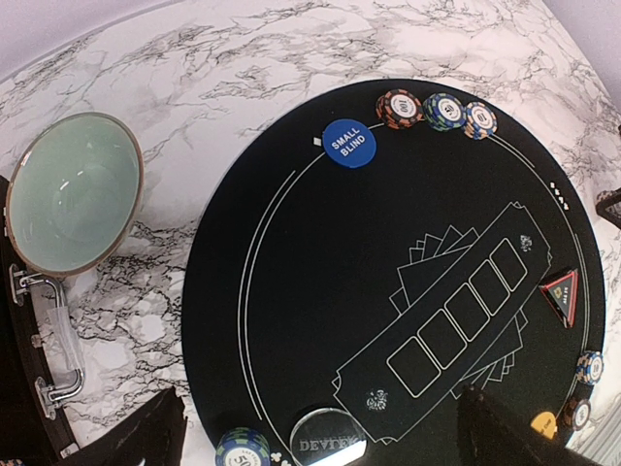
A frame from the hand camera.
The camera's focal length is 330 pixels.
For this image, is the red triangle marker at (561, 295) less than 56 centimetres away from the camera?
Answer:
yes
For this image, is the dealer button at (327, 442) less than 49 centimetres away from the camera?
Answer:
yes
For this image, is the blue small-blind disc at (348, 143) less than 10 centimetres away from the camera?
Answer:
no
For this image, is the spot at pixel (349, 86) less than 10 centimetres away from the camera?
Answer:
no
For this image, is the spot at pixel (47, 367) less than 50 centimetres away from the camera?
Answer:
yes
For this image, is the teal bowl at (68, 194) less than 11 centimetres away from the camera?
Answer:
no
